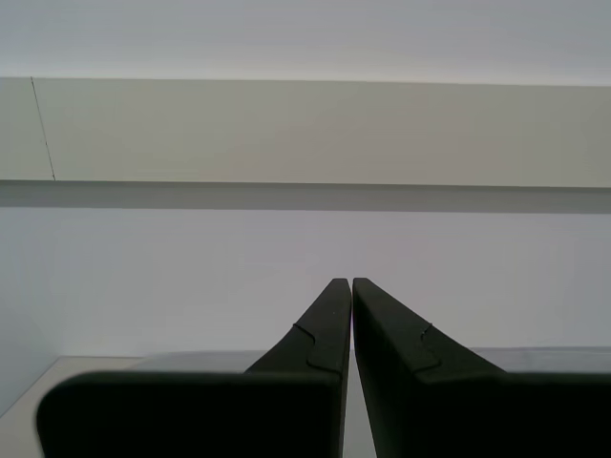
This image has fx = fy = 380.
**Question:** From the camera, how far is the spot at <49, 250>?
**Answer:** 0.520 metres

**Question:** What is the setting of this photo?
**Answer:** It is a bare, plain space with pale walls and a wide beige horizontal band.

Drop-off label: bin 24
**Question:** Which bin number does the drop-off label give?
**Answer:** Bin 24

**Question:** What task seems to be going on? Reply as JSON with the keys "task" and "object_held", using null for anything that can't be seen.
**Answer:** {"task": null, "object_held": null}

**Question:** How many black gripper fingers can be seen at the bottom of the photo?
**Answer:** Two

